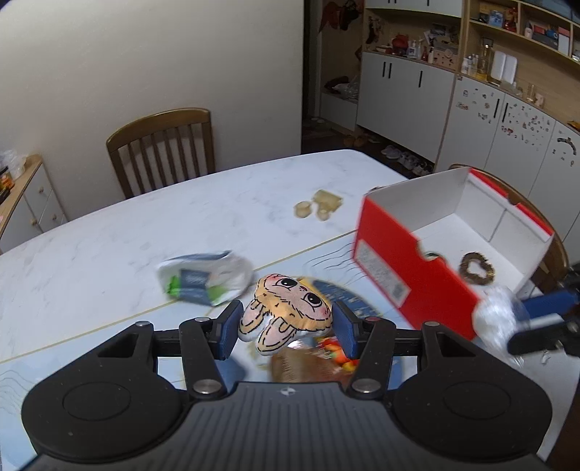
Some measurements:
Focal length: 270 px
The picture puts the point at (390, 32) at a depth of 1.97 meters.
The actual distance between the point at (390, 32) and the point at (412, 426) is close to 3.04 meters.
The vector from the point at (320, 119) to the point at (188, 146) has a length of 2.31 meters.
The point at (272, 112) has a depth from the camera of 1.26 meters.
The vector from the point at (489, 103) to the point at (272, 112) has a length of 1.51 meters.
Of the point at (489, 103) and the point at (188, 146), the one nearer the lens is the point at (188, 146).
